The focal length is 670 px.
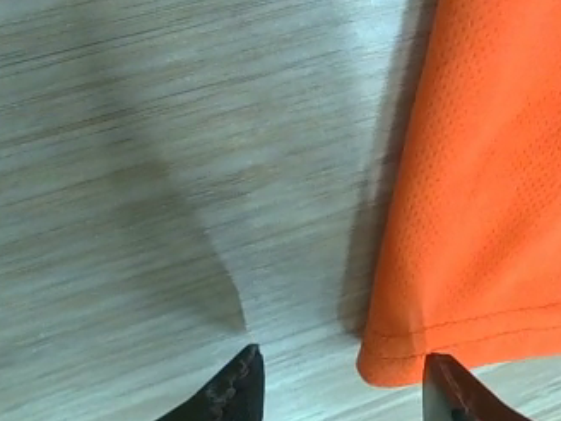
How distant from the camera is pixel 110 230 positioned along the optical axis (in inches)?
5.28

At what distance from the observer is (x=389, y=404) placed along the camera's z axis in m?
0.181

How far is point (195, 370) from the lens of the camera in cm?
15.6

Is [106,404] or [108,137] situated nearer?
[108,137]

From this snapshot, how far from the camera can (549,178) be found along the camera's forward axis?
15.4cm

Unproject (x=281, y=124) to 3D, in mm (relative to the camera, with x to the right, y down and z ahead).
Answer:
(0, -16, 133)

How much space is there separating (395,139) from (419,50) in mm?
19

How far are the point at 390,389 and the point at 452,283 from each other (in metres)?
0.038

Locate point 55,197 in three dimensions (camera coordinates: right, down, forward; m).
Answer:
(-0.040, -0.002, 0.129)

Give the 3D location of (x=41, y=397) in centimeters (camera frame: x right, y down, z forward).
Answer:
(-5.1, 4.1, 14.8)

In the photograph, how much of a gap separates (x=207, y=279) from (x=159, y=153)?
0.030 meters

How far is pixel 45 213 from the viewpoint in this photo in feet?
0.424

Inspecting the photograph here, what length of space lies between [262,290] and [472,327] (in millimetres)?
59

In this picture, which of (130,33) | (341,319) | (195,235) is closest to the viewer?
(130,33)

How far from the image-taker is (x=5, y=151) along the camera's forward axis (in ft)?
0.401

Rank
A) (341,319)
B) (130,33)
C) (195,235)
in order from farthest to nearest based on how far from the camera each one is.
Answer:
(341,319), (195,235), (130,33)

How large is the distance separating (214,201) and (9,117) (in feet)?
0.127

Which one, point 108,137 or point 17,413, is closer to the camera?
point 108,137

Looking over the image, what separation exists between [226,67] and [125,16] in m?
0.019

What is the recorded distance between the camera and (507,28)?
0.425ft

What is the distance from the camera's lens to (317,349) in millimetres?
163

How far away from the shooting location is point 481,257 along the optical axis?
0.524 ft
